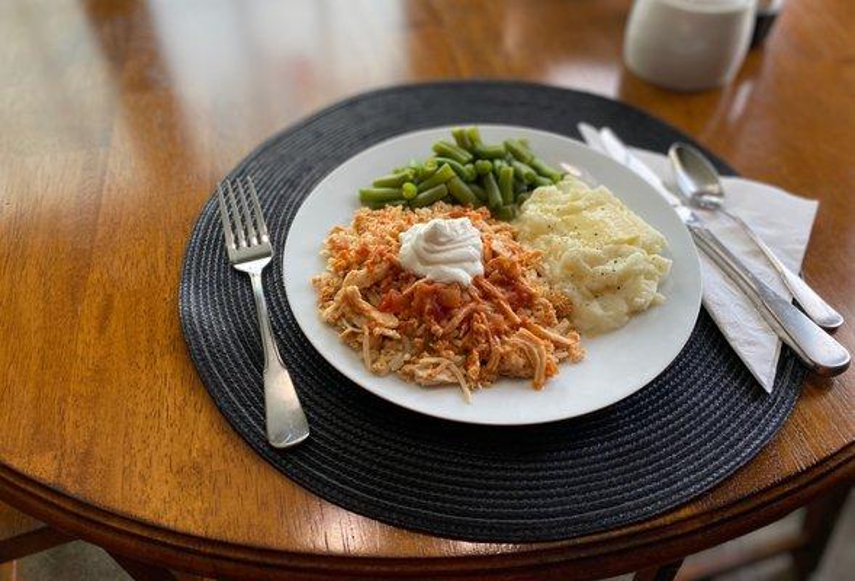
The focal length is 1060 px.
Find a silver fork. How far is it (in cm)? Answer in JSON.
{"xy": [254, 262], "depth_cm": 67.9}
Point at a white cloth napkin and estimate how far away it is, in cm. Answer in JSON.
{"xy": [786, 243], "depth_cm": 71.0}
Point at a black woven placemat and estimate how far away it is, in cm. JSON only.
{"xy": [446, 452], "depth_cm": 58.0}
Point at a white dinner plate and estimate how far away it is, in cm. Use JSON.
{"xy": [507, 395], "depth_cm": 59.3}
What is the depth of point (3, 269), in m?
0.681
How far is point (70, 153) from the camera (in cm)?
78.1
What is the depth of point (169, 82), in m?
0.866
